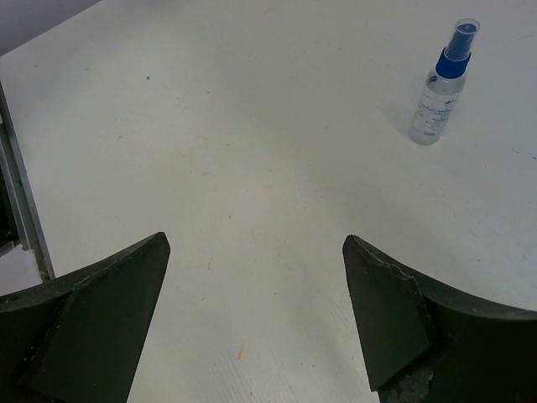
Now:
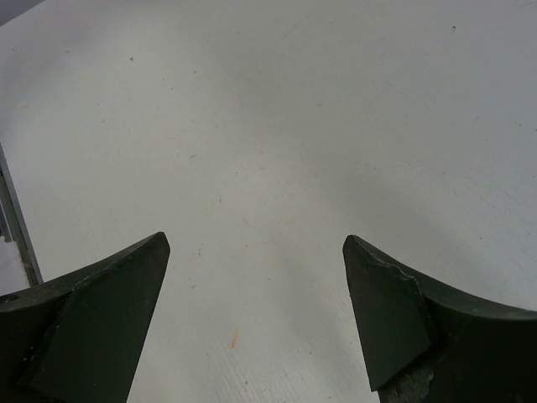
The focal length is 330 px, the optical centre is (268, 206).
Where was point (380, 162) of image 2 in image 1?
[383, 184]
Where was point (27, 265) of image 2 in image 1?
[43, 273]
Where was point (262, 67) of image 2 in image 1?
[272, 89]
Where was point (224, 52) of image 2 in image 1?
[236, 74]
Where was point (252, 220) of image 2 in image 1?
[261, 236]
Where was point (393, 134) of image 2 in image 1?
[397, 158]
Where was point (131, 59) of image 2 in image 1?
[147, 78]
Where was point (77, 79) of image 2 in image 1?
[95, 95]
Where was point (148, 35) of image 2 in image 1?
[164, 55]
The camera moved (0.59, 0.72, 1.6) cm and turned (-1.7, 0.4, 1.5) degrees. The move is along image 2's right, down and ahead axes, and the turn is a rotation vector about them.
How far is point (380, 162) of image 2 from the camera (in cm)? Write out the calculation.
Match in image 1: (383, 184)
Lens distortion: small
Corrected for the turn = (383, 184) rotated by (1.7, -0.4, -1.5) degrees = (380, 171)
Shift in y = 171 − 162 = 9 px, too small to triangulate
Depth ≈ 32.4 cm
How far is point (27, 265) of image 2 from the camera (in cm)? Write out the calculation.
Match in image 1: (43, 273)
Lens distortion: small
Corrected for the turn = (43, 273) rotated by (1.7, -0.4, -1.5) degrees = (43, 269)
Shift in x = 43 − 27 = 16 px
Pixels from centre = 43 − 268 = -225 px
Depth = (focal length × move right − pixels from centre × move ahead) / shift = (330 × 0.59 − (-225) × 1.6) / 16 = (194.7 − (-360)) / 16 = 554.7 / 16 = 34.7 cm
